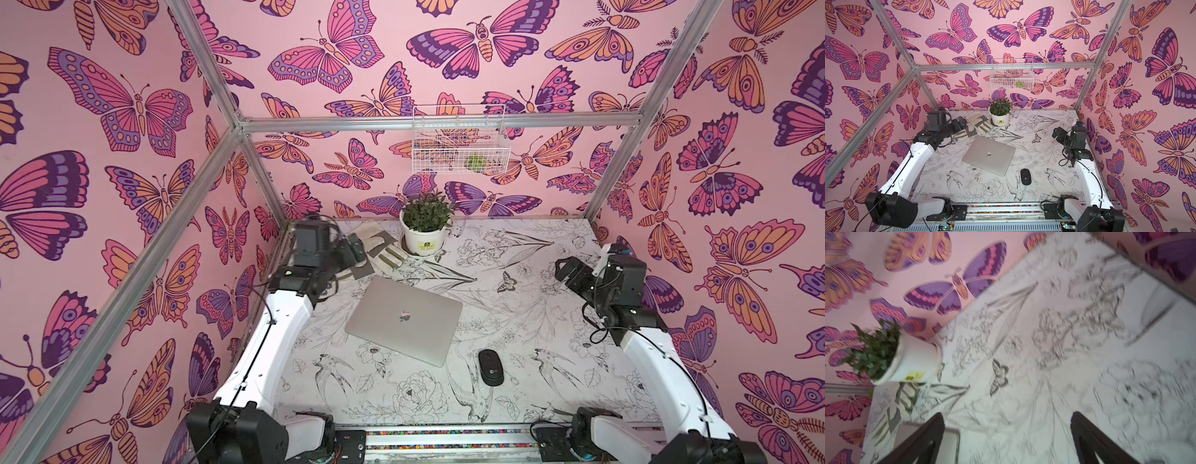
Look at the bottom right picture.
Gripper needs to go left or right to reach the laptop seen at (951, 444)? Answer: Confirmed: left.
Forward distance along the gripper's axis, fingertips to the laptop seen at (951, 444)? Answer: Estimated 0.136 metres.
